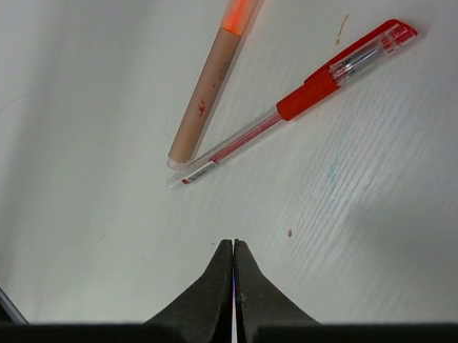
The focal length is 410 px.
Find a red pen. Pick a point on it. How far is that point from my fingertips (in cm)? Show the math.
Where the fingertips would meet: at (232, 251), depth ≈ 14.9 cm
Red pen: at (367, 53), depth ≈ 17.2 cm
Forward = object depth - fingertip depth = 17.2 - 14.9 = 2.3 cm
Right of the fingertips ≈ 5.6 cm
Down from the fingertips ≈ -8.0 cm
Straight-line distance = √(forward² + right² + down²) = √(2.3² + 5.6² + (-8.0)²) = 10.0 cm
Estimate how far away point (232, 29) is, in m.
0.209
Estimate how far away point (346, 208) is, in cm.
18.7
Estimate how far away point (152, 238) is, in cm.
26.0
